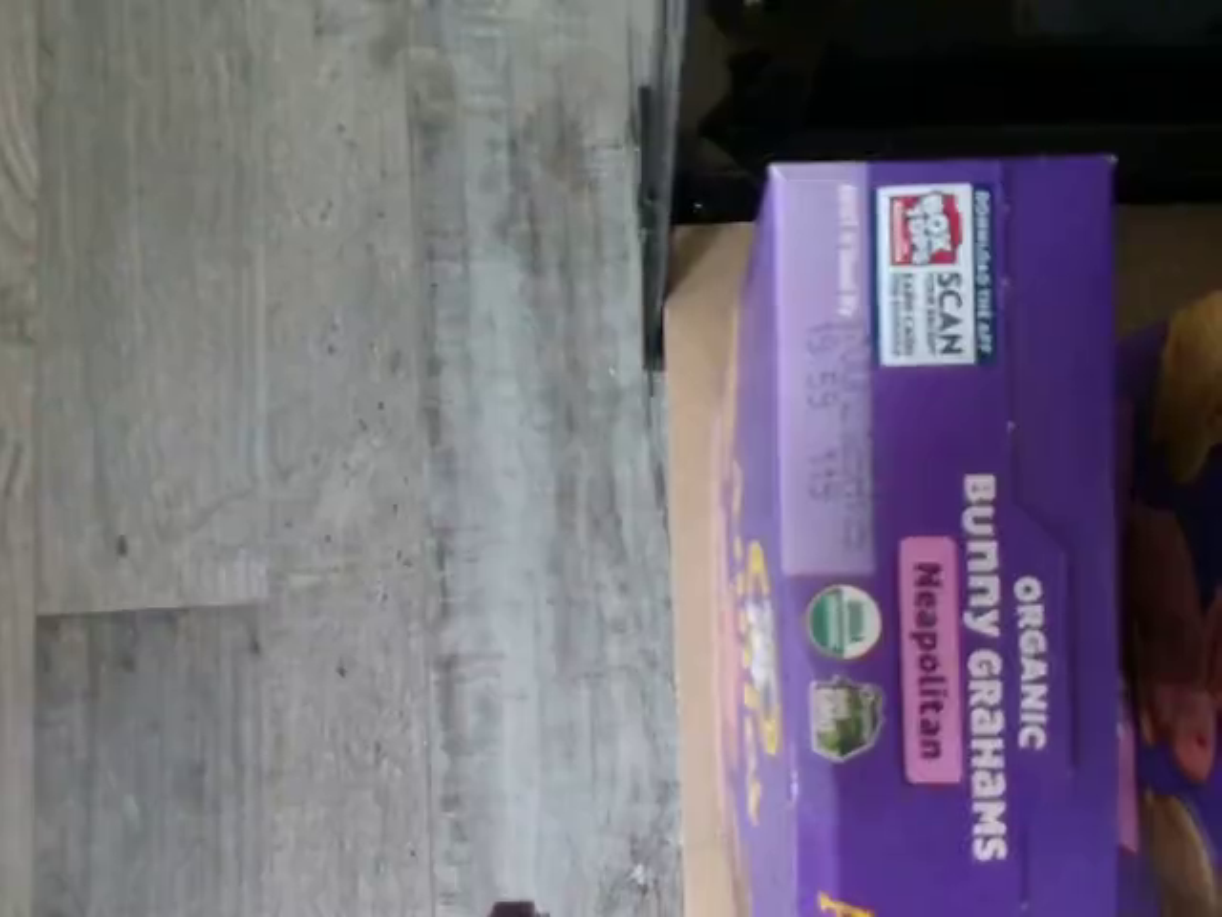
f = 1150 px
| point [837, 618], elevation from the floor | 0.275 m |
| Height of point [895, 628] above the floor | 0.275 m |
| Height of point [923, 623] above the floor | 0.276 m |
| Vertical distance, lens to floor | 0.429 m |
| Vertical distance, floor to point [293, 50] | 0.000 m |
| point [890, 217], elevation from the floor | 0.276 m |
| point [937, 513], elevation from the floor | 0.276 m |
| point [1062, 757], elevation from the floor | 0.276 m |
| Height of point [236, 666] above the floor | 0.000 m |
